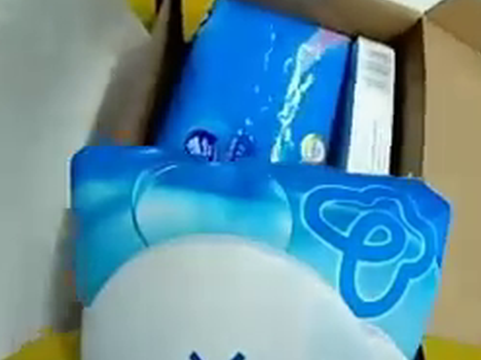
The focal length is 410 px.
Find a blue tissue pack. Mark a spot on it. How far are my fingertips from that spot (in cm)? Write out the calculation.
Where the fingertips would meet: pixel (276, 321), depth: about 12.8 cm
Blue tissue pack: pixel (258, 92), depth: about 22.8 cm
Ahead = object depth - fingertip depth = 22.8 - 12.8 = 10.0 cm
Right of the fingertips: about -0.2 cm
Down from the fingertips: about -9.0 cm
Distance = sqrt(ahead^2 + right^2 + down^2) = sqrt(10.0^2 + (-0.2)^2 + (-9.0)^2) = 13.5 cm
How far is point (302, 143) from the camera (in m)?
0.227
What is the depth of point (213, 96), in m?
0.222
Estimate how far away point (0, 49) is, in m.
0.265
